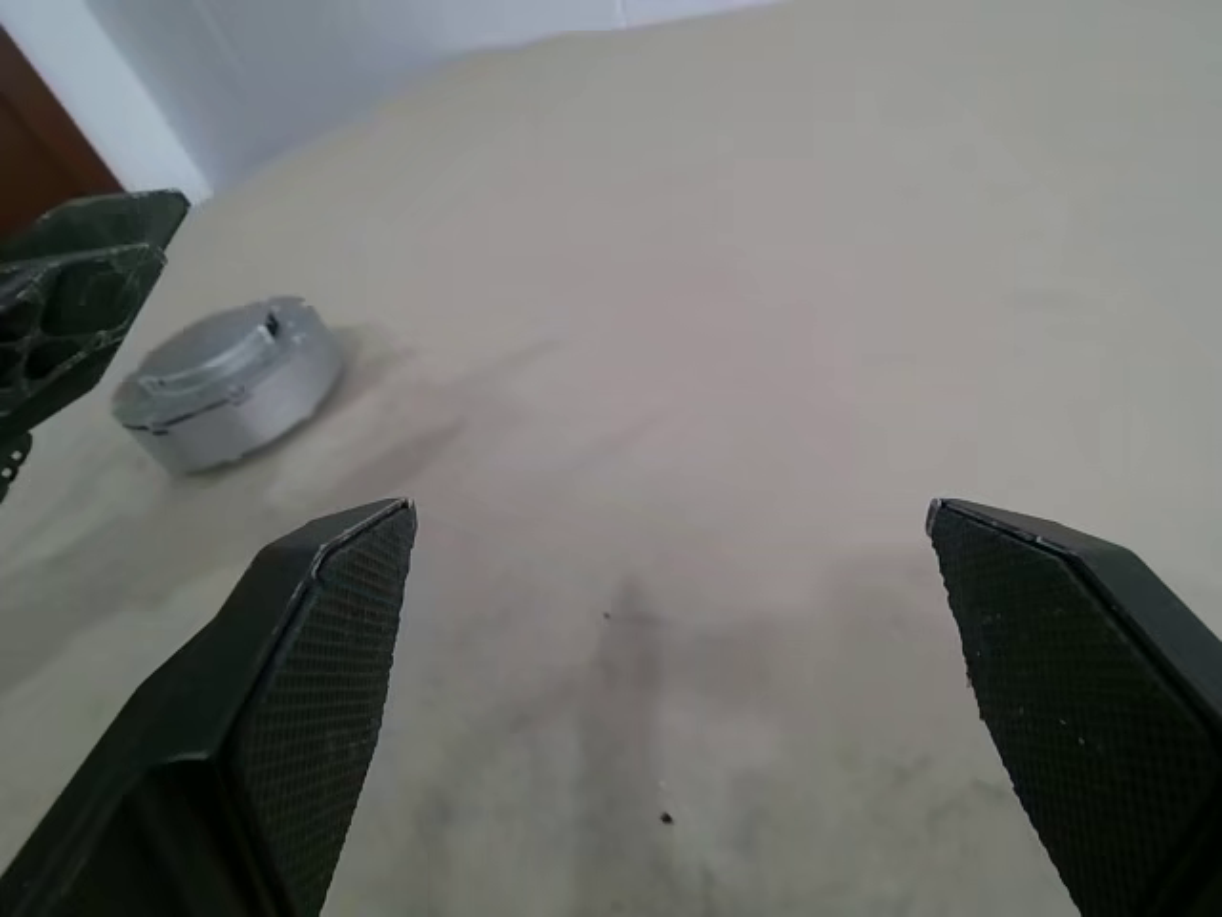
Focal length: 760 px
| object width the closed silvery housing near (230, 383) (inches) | 3.1 |
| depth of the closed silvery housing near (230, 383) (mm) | 263 |
